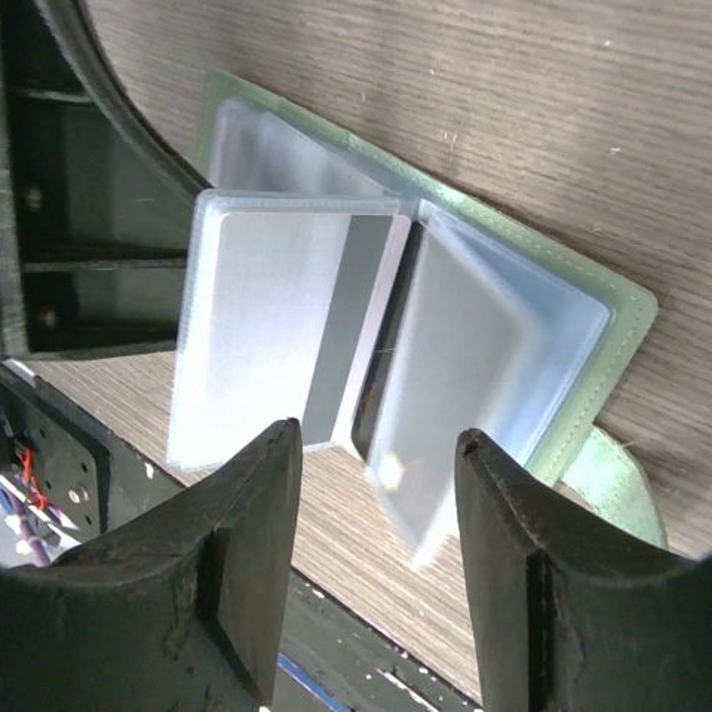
How far ahead, along the approach direction, is the sage-green fold-over holder at (476, 241) from the gripper fingers? (Unit: centimeters)
approx. 5.7 cm
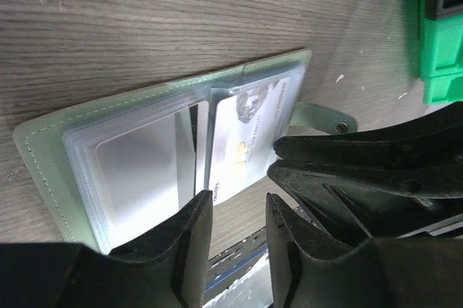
How far ahead, along the approach direction, is the white credit card at (253, 112) from the gripper fingers? (Unit: centimeters)
approx. 4.4 cm
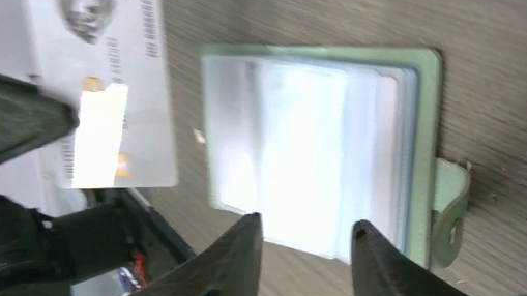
How far ahead, along the approach direction, is the white credit card at (94, 25) from the gripper fingers? (Unit: centimeters)
approx. 7.7 cm
